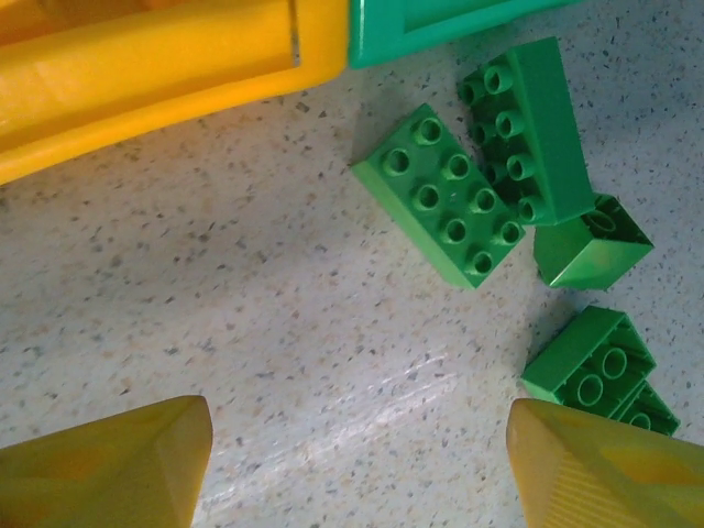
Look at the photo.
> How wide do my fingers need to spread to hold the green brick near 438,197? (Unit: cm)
Roughly 3.5 centimeters.
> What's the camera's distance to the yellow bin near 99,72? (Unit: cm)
It's about 10.0 centimeters away.
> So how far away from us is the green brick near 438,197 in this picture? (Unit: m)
Approximately 0.148 meters.
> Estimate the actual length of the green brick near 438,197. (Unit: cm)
6.2 centimeters or so.
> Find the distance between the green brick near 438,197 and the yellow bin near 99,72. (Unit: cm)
Looks like 10.4 centimeters.
